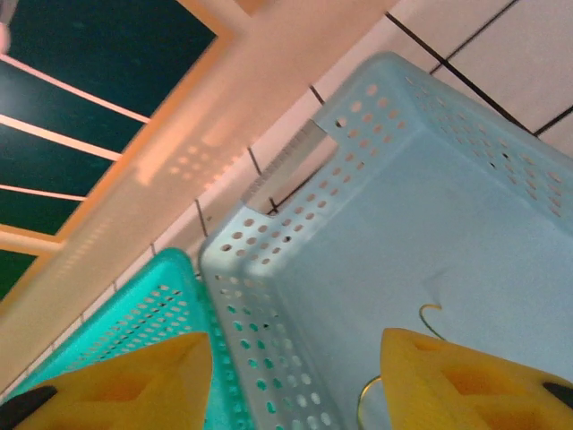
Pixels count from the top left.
The approach-axis offset between the TCP and the pale blue basket located at [295, 261] is 20.6 cm.
Measured sideways from the fingers, the position of the pale blue basket located at [295, 261] is 0.5 cm to the right.
